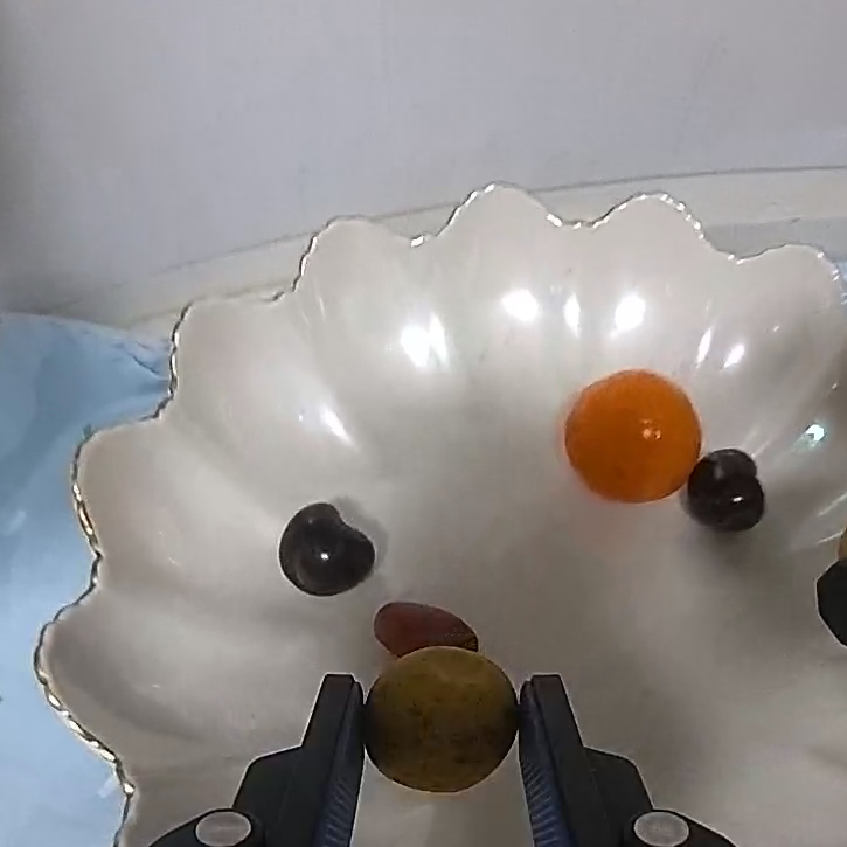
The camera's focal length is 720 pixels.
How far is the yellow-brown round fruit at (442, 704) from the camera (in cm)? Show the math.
Real size: about 2.5 cm
Endpoints: (442, 646), (442, 793)
Size in the image = 793 - 646 = 147 px
Distance = focal length * real size / size in the image = 720 * 2.5 / 147 = 12.2 cm
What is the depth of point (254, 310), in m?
0.23
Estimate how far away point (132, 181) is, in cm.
22.4
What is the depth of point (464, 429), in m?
0.27
